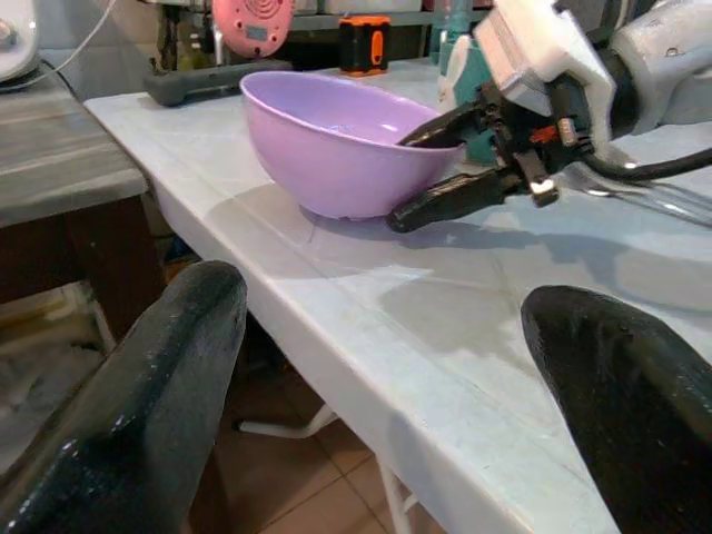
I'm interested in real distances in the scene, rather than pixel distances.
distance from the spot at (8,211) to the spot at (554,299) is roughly 38.6cm
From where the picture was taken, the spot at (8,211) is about 33.1cm away.
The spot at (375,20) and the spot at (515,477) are 75.5cm apart.
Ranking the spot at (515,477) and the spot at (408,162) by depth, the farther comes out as the spot at (408,162).
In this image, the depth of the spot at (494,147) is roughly 24.4cm.
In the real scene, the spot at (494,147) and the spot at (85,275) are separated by 36.8cm, point to point.
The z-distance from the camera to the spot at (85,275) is 40.6cm.
